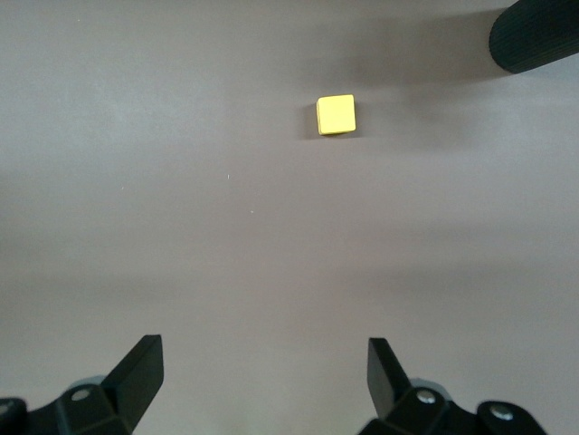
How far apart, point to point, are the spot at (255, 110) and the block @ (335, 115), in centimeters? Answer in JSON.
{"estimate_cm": 13.2}

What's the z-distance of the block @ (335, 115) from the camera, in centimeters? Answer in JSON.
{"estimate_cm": 49.0}

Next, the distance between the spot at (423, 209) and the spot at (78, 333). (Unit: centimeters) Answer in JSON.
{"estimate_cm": 63.4}

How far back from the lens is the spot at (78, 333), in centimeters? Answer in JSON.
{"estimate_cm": 61.4}

